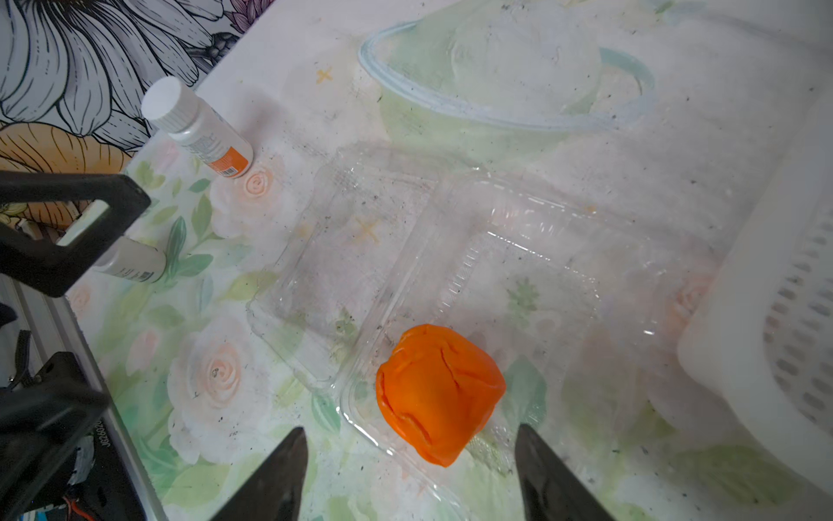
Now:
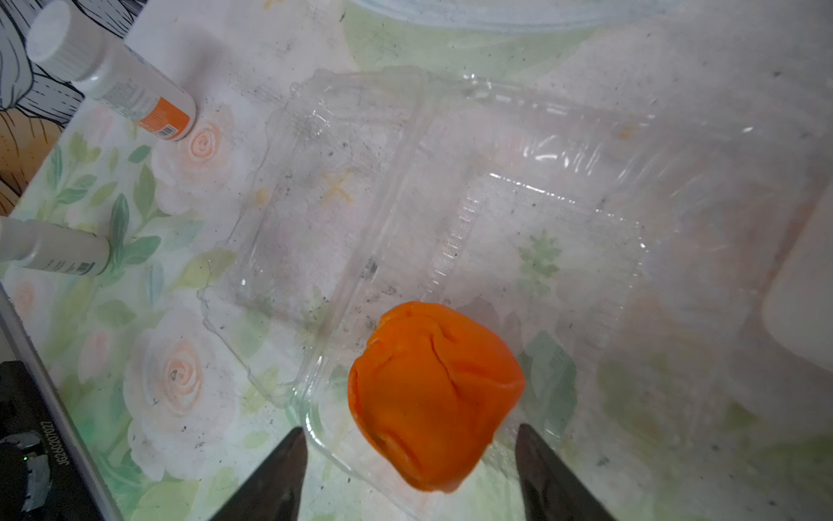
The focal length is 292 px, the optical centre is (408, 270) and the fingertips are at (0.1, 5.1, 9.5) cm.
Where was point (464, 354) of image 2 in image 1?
[464, 363]
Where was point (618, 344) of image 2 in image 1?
[577, 369]
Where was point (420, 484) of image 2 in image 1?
[428, 452]
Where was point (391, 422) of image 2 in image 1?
[410, 407]
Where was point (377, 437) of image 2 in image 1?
[400, 418]
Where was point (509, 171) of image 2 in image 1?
[503, 231]
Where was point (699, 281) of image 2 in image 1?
[636, 325]
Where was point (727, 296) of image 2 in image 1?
[656, 338]
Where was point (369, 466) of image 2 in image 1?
[389, 443]
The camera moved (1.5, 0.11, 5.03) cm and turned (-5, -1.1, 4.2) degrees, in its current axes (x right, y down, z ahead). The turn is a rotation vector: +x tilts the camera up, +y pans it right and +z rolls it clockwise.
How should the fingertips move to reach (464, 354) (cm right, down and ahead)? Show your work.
Same point in image 1: (464, 363)
Lens distortion: small, but non-square pixels can throw off triangulation
Depth by eye ≈ 11.6 cm
Right of the camera ≈ 2.2 cm
Down from the camera ≈ 3.1 cm
From the fingertips = (right, down, depth) − fingertips = (2.2, 3.1, 11.6) − (0.1, 5.1, 9.5) = (2.1, -2.0, 2.1) cm
Between the fingers? no
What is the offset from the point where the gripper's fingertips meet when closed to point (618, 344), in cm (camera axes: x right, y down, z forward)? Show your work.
Same point in image 1: (577, 369)
Lens distortion: small
With the camera's turn undone = (577, 369) rotated by (5, 1.1, -4.2) degrees = (586, 330)
Shift in x = 586 − 618 = -32 px
Pixels from centre = 586 − 408 = 178 px
Depth = (focal length × move right − pixels from centre × move ahead) ÷ shift = (292 × 1.5 − 178 × 5.03) ÷ (-32) = (438 − 895.34) ÷ (-32) = -457.34 ÷ (-32) = 14.3 cm
Right of the camera ≈ 10.3 cm
Down from the camera ≈ 3.4 cm
From the fingertips = (right, down, depth) − fingertips = (10.3, 3.4, 14.3) − (0.1, 5.1, 9.5) = (10.2, -1.7, 4.8) cm
Between the fingers? no
